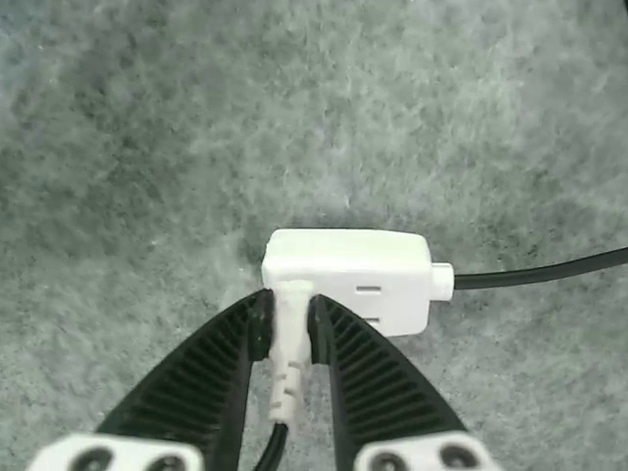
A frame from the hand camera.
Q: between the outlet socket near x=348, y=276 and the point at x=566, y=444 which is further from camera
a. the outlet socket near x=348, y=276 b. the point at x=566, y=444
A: b. the point at x=566, y=444
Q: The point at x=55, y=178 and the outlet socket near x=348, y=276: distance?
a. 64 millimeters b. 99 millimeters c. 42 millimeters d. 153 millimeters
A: b. 99 millimeters
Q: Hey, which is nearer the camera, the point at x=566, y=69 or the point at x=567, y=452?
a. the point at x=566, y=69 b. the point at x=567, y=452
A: a. the point at x=566, y=69
